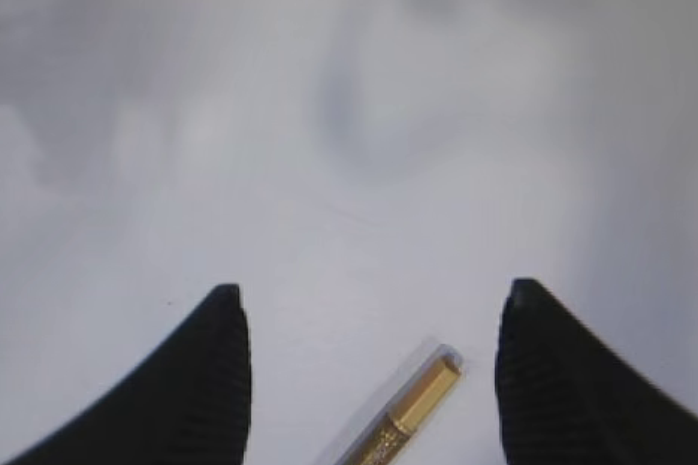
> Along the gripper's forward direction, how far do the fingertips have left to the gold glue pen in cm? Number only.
12
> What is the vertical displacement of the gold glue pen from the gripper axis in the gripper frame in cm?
down 17
